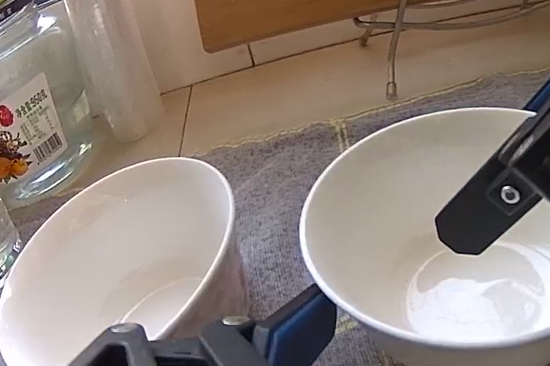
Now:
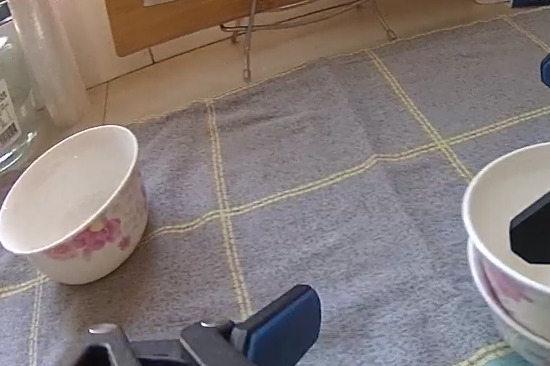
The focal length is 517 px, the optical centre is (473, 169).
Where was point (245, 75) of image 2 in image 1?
[389, 91]
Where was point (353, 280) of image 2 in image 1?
out of view
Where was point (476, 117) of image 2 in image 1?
out of view
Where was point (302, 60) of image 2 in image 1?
[467, 75]
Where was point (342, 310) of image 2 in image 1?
out of view
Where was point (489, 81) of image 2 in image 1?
out of view
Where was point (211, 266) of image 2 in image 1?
out of view
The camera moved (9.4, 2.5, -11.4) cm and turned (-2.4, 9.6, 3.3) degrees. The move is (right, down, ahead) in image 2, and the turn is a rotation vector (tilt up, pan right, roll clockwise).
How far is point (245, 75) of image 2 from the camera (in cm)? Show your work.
In image 1: (389, 91)
Lens distortion: too large to triangulate
Estimated depth ~ 42.9 cm
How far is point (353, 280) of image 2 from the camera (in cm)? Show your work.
In image 1: out of view, so can't triangulate
Estimated depth ~ 27.1 cm
